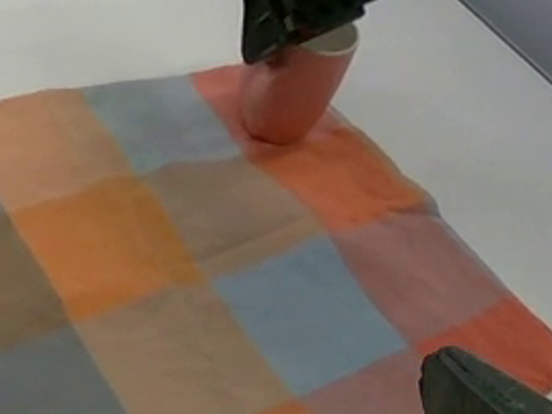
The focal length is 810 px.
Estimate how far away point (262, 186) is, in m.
0.62
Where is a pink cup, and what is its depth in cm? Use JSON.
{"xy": [289, 91], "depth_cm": 60.7}
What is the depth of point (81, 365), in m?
0.48
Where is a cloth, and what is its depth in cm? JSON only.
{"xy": [200, 312], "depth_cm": 52.8}
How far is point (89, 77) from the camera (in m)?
0.66
